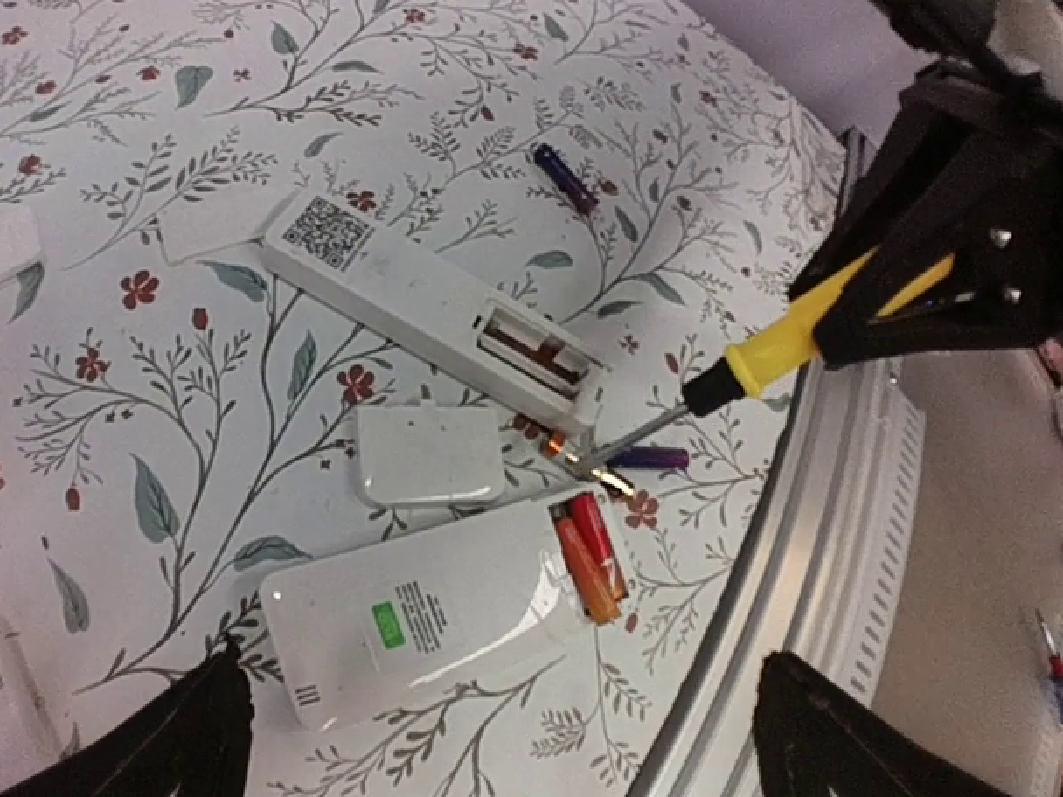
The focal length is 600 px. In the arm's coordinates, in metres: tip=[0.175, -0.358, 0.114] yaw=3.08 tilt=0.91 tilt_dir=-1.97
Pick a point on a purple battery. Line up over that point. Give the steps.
Purple battery: at (635, 458)
Going straight down, the gripper lands at: (385, 660)
Offset right in the image ≈ 0.106 m
Offset up in the image ≈ 0.082 m
Image right, in the arm's axes = (cos(yaw), sin(yaw)) = (cos(3.08), sin(3.08)) = (-0.998, 0.062)
Image up, in the arm's axes = (-sin(yaw), cos(yaw)) = (-0.062, -0.998)
Move = offset right * image right + offset up * image up = 0.106 * (-0.998, 0.062) + 0.082 * (-0.062, -0.998) = (-0.111, -0.075) m
Goal = tip + move = (0.175, -0.358) + (-0.111, -0.075) = (0.064, -0.433) m
Distance to move = sqrt((-0.111)^2 + (-0.075)^2) = 0.134 m
Lined up before the move (within 0.02 m)? 0.134 >= 0.02, so no
